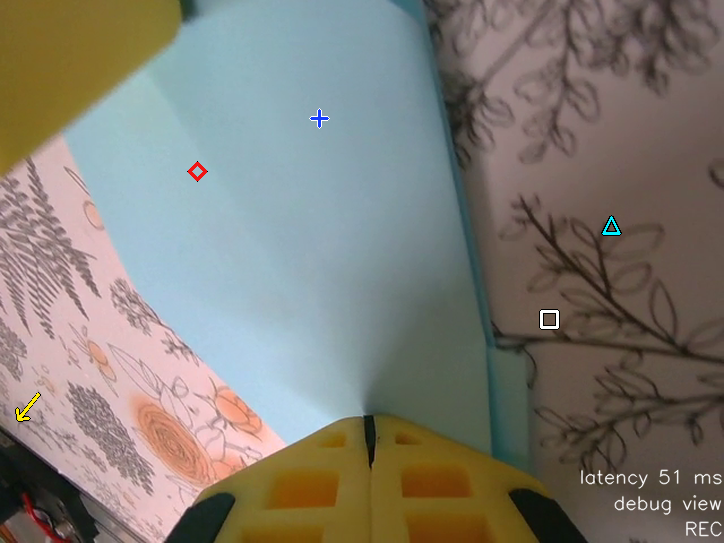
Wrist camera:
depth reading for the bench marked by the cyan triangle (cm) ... 5.4
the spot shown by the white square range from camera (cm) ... 6.3
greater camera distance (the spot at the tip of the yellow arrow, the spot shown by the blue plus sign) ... spot at the tip of the yellow arrow
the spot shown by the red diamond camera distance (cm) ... 8.8
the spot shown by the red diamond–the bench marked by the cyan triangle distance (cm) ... 7.4
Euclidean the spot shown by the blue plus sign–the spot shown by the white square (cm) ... 4.5
